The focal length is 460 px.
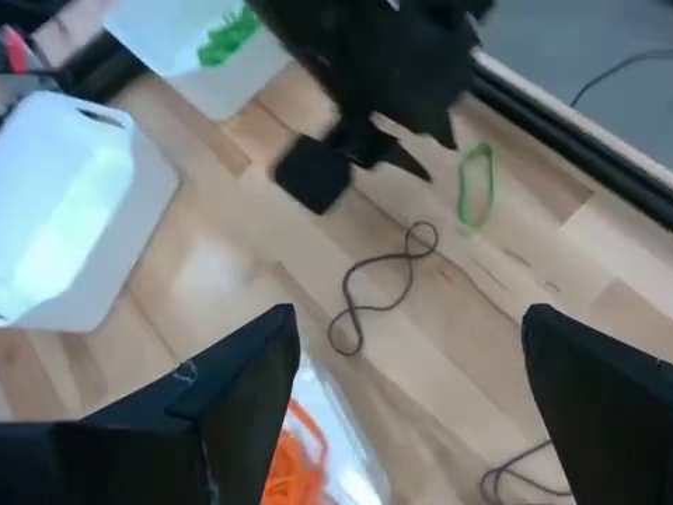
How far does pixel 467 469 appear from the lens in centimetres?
30.6

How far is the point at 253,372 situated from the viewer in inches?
3.00

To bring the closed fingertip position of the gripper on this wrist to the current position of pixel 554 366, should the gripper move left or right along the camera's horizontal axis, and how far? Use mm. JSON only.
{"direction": "right", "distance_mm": 24}

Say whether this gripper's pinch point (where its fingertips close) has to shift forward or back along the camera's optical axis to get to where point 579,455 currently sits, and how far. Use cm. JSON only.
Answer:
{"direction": "back", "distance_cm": 2.9}

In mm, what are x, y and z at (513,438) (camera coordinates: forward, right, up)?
(305, 123, -128)

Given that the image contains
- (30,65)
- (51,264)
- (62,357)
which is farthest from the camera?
(30,65)

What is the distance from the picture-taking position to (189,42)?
1.705ft

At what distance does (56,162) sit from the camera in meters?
0.477

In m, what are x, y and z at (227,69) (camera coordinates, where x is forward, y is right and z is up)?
(0.429, -0.099, 0.169)

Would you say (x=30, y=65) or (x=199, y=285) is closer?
(x=199, y=285)

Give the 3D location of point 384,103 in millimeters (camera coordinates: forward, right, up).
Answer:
(268, 29, 88)

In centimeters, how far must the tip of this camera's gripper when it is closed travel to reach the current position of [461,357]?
24.4

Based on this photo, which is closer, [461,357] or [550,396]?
[550,396]

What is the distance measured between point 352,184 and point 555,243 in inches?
7.00

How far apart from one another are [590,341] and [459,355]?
264 millimetres

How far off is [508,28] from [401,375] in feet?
4.722

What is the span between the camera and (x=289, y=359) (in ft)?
0.323

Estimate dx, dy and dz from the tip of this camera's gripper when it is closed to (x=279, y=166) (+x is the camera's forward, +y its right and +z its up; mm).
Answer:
(194, -56, 74)

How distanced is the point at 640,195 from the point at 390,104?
21.0cm

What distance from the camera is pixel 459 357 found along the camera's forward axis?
13.11 inches

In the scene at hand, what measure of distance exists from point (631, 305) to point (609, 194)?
0.089 m

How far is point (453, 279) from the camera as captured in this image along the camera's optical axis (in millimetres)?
354

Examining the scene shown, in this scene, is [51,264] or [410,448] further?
[51,264]

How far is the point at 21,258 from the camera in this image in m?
0.476

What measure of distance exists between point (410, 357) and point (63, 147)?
399 millimetres

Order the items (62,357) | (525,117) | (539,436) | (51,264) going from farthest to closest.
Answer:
(51,264)
(62,357)
(525,117)
(539,436)

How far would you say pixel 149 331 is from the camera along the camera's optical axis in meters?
0.415
